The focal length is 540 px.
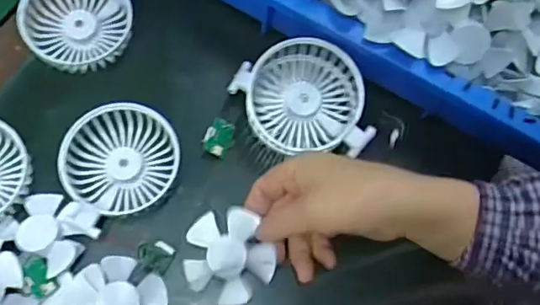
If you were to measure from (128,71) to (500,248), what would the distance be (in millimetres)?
328

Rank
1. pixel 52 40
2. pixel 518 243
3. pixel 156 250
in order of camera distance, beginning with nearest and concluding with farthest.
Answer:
pixel 518 243
pixel 156 250
pixel 52 40

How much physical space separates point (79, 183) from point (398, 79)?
276 millimetres

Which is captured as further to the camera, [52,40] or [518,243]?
[52,40]

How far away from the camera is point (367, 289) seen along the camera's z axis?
0.45 metres

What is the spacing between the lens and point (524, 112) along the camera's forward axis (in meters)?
0.40

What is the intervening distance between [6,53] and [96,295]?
0.751 feet

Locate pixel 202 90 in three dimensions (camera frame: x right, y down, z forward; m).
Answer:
(-0.059, -0.054, 0.464)

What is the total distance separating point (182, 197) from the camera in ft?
1.44

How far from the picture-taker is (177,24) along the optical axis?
1.577 ft

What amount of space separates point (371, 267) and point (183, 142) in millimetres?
190

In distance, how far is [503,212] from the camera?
1.139 feet

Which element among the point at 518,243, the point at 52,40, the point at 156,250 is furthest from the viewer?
the point at 52,40

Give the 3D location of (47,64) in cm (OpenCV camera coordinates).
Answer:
(-18.8, -7.4, 45.3)

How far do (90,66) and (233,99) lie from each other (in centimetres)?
12.7

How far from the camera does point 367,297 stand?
1.481ft

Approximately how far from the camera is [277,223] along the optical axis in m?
0.40

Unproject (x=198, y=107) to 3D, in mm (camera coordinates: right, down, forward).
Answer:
(-62, -39, 459)

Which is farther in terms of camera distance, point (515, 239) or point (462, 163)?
point (462, 163)

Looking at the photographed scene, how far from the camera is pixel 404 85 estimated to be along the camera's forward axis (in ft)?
1.48

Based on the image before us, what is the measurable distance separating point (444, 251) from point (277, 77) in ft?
0.63

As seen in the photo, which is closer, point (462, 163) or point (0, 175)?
point (0, 175)

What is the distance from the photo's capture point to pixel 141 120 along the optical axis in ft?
1.48
